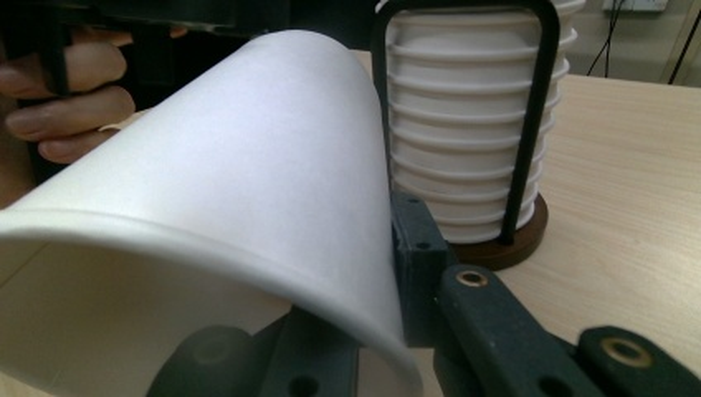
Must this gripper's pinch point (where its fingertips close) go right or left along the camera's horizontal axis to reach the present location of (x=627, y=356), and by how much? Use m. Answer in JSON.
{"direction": "right", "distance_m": 0.034}

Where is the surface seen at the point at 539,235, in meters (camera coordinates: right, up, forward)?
(0.101, -0.020, 0.191)

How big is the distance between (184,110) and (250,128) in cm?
1.6

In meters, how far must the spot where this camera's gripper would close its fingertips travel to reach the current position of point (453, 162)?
0.067

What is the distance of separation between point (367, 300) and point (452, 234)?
0.430ft

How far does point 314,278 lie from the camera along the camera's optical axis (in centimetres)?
5.6

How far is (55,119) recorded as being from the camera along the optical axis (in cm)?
15.2

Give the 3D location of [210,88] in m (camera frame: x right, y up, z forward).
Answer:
(-0.033, 0.026, 0.084)

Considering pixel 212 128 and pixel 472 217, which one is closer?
pixel 212 128

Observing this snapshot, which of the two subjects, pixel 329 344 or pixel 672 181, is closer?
pixel 329 344

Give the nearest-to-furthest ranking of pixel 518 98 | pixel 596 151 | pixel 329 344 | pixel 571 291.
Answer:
pixel 329 344 → pixel 518 98 → pixel 571 291 → pixel 596 151

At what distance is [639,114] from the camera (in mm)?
334

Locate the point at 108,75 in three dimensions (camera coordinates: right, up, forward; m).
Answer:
(-0.113, 0.057, 0.167)

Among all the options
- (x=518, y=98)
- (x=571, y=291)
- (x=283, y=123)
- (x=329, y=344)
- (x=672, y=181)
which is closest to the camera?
(x=329, y=344)

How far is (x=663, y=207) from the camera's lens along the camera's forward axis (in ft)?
0.717

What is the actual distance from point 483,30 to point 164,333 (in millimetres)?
149

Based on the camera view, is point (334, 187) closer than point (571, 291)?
Yes

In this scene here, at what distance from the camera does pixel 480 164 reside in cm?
16.1

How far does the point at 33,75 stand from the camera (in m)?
0.141

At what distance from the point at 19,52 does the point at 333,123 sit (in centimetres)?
14.2

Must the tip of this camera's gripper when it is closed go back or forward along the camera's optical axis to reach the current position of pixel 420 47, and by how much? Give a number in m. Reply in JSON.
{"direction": "forward", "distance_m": 0.032}

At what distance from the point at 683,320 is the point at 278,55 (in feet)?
0.648

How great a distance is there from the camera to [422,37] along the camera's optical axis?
0.143m

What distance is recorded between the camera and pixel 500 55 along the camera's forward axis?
0.439 feet

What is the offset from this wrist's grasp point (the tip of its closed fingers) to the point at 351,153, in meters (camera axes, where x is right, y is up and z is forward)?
(-0.008, 0.018, -0.024)

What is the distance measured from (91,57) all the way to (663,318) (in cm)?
27.5

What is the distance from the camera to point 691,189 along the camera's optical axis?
0.760 ft
